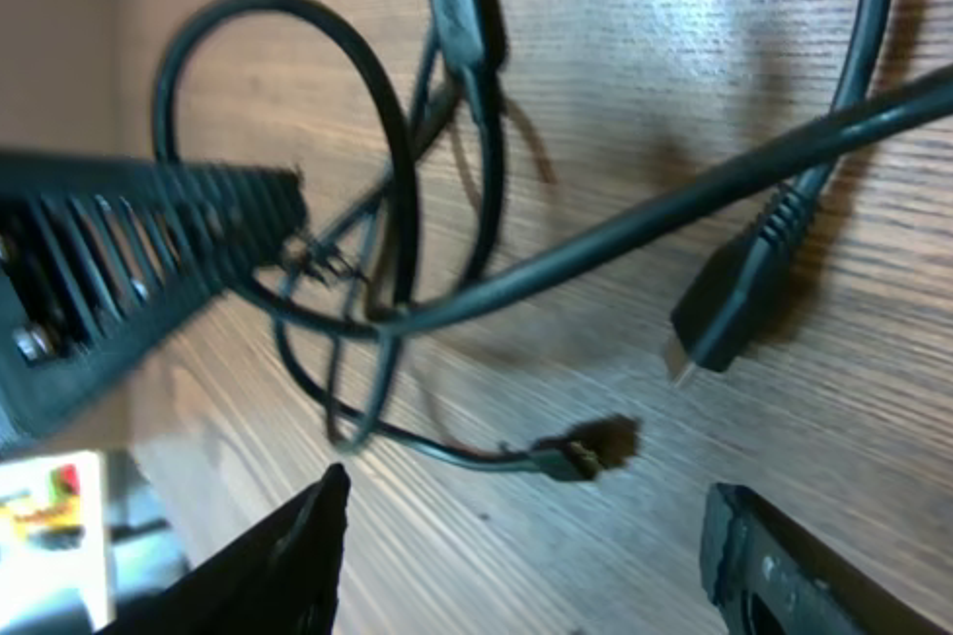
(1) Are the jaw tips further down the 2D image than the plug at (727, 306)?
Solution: yes
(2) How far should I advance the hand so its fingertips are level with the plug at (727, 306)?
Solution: about 2.0 inches
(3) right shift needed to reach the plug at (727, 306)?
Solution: yes
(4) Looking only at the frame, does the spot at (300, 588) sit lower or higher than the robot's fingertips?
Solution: lower
